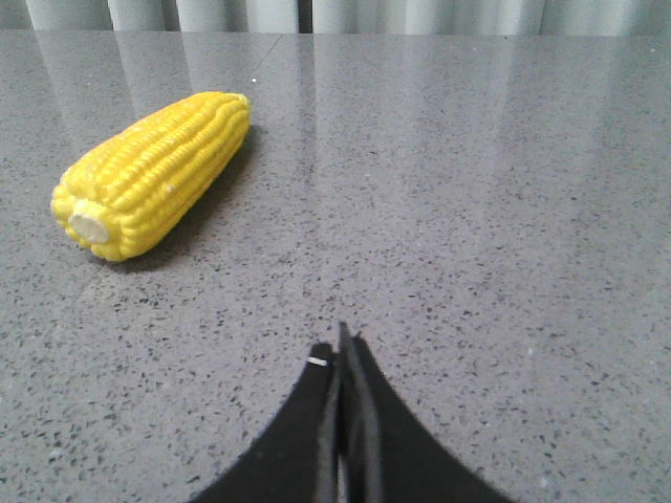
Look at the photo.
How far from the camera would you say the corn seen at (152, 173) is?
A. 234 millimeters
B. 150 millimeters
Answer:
A
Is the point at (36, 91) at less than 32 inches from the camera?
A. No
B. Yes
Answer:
B
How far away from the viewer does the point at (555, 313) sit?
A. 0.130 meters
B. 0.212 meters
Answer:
B
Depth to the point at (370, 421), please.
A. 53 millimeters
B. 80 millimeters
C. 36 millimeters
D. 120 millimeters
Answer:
B
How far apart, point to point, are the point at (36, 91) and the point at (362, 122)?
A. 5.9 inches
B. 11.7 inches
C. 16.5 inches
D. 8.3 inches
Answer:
B
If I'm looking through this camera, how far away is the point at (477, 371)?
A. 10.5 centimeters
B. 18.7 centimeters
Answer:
B
